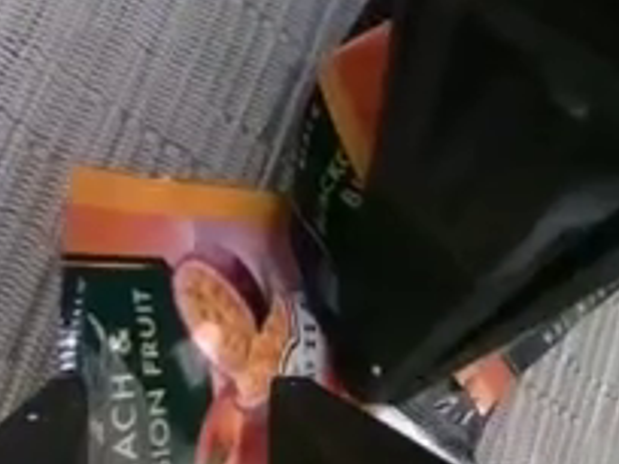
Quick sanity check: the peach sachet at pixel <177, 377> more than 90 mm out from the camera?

yes

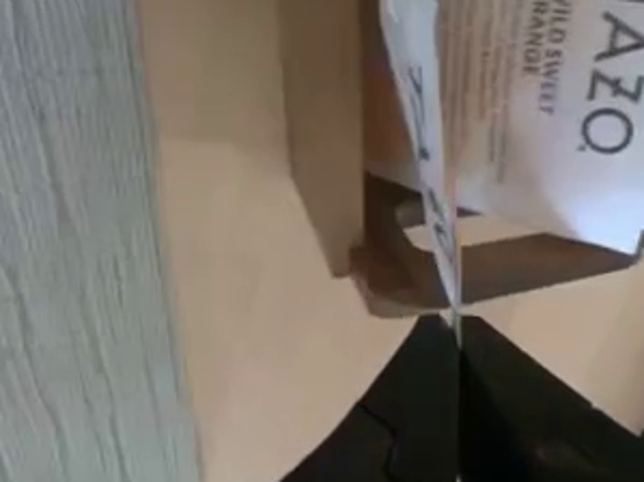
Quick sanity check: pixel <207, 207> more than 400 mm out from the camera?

no

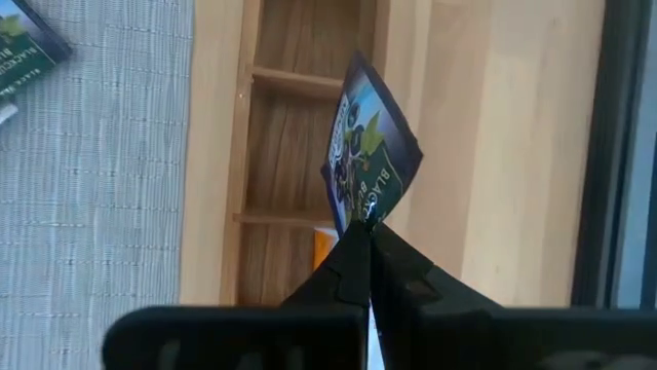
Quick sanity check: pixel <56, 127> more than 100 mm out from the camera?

yes

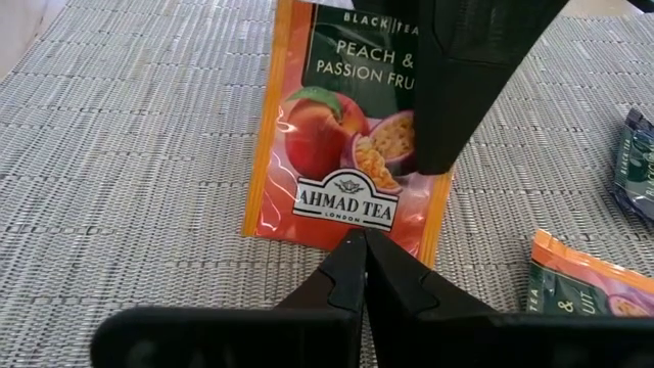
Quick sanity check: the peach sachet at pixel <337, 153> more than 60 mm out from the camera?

yes

